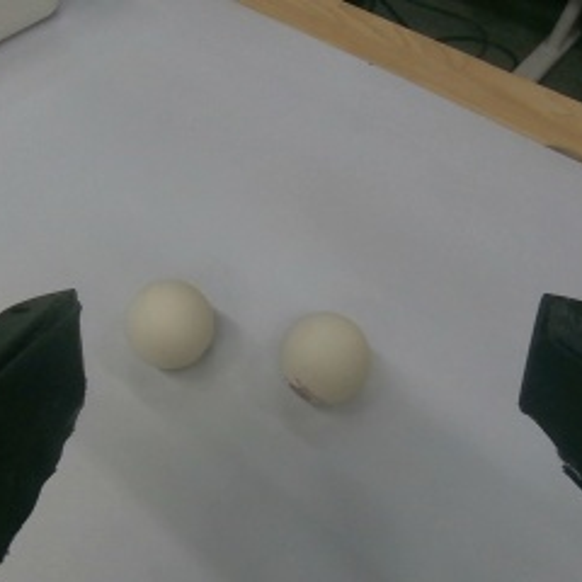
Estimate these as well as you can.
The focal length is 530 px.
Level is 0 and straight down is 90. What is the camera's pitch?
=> 56°
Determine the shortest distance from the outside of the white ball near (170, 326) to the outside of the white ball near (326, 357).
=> 3.1 centimetres
